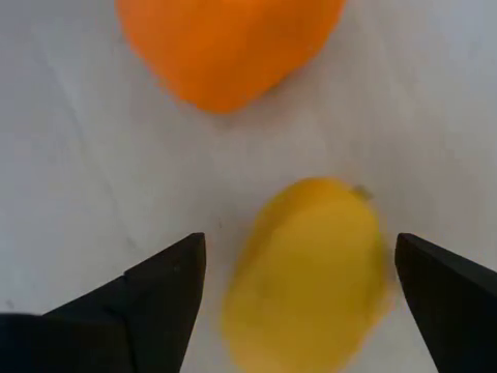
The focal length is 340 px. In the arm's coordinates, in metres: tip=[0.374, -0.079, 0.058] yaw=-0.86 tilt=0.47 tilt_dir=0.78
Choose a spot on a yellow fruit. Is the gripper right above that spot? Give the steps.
Yellow fruit: pixel (307, 274)
Where the gripper would land: (297, 247)
Offset right in the image ≈ 0.003 m
Offset up in the image ≈ -0.009 m
Image right, in the arm's axes = (cos(yaw), sin(yaw)) = (cos(-0.86), sin(-0.86)) = (0.652, -0.758)
Image up, in the arm's axes = (-sin(yaw), cos(yaw)) = (0.758, 0.652)
Move = offset right × image right + offset up × image up = 0.003 × (0.652, -0.758) + (-0.009) × (0.758, 0.652) = (-0.005, -0.008) m
Goal = tip + move = (0.374, -0.079) + (-0.005, -0.008) = (0.369, -0.087) m
Length of the move = √((-0.005)² + (-0.008)²) = 0.009 m
Lined up (within 0.02 m)? 0.009 < 0.02, so yes
